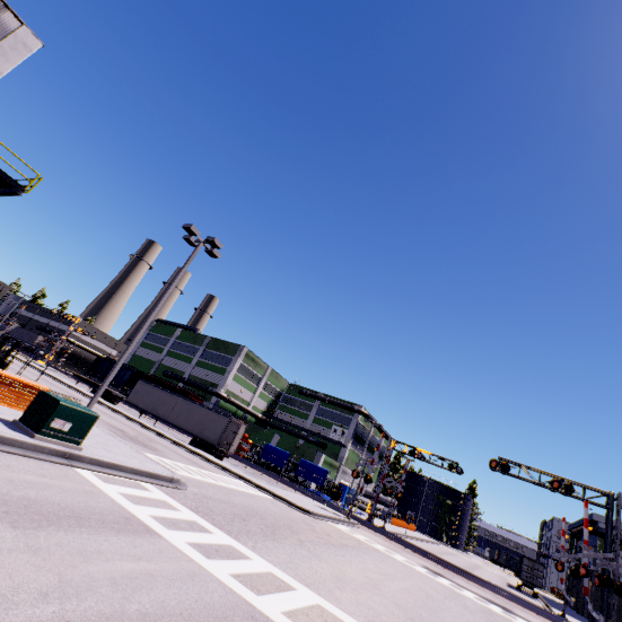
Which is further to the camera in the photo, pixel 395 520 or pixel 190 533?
pixel 395 520

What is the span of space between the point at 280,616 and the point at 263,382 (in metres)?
59.0

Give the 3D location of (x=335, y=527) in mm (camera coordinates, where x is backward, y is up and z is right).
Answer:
(-23696, -13960, 1683)

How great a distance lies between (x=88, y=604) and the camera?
477 centimetres

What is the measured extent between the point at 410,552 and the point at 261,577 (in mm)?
25508

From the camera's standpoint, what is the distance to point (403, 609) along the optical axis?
1123 centimetres

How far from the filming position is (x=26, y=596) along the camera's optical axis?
4423mm

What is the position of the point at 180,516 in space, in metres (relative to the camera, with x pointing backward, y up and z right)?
(-10.44, -5.71, -3.61)

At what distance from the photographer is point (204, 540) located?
9.33 m

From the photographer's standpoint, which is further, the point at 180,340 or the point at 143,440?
the point at 180,340

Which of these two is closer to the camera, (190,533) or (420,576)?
(190,533)

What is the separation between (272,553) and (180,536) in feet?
11.1

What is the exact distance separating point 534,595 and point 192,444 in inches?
1726

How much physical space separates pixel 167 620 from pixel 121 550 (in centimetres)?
206

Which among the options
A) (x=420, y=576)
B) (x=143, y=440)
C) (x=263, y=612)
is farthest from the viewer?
(x=143, y=440)

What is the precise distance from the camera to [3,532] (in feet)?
18.4

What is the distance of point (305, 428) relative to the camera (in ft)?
202

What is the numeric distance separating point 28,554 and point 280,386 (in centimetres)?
6539

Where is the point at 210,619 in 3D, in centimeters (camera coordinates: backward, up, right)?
(-569, -465, -150)

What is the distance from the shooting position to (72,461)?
35.7 ft

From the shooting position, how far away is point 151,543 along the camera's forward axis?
762 centimetres

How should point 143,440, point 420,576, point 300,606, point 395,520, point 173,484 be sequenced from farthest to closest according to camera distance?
point 395,520 → point 143,440 → point 420,576 → point 173,484 → point 300,606

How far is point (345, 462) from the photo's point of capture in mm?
61008
